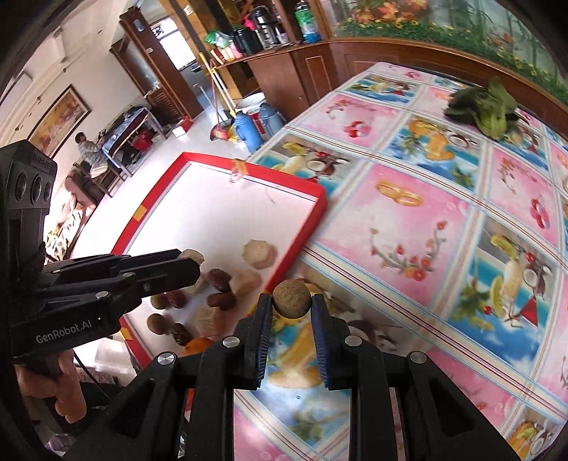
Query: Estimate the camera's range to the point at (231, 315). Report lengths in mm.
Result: 193 mm
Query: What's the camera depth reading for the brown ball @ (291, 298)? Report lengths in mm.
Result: 113 mm
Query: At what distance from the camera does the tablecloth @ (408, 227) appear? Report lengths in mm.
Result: 188 mm
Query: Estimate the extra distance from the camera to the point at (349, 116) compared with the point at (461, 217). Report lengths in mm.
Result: 127 mm
